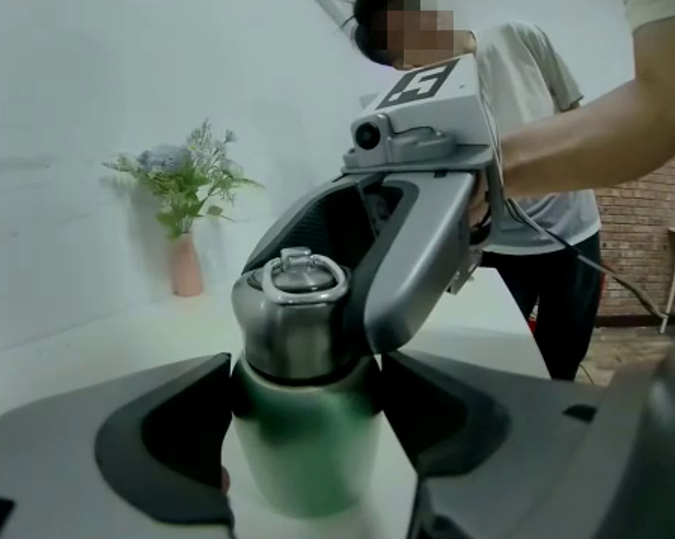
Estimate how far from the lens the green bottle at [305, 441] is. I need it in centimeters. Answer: 9.1 cm
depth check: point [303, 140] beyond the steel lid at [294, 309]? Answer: yep
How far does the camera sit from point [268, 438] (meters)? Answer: 0.092 m
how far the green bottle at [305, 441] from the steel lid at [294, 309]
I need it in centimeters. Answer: 6.5 cm
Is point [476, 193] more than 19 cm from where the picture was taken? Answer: nope
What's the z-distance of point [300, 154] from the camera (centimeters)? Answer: 76.4 cm
